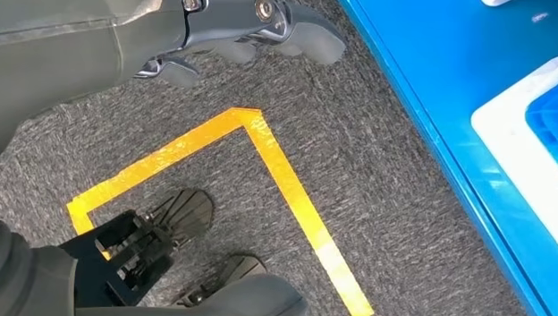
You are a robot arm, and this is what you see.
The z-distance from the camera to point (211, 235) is 77.4 centimetres.
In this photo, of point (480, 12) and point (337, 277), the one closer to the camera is point (480, 12).
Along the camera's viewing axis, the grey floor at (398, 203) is 75.7 centimetres out.
